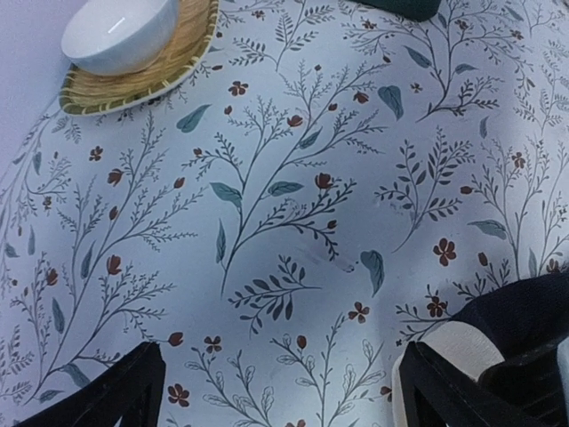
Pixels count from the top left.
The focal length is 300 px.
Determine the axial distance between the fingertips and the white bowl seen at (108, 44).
About 16.1 cm.

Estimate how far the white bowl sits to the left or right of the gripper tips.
Left: 13.7 cm.

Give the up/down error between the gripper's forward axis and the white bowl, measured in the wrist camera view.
Up: 12.3 cm.

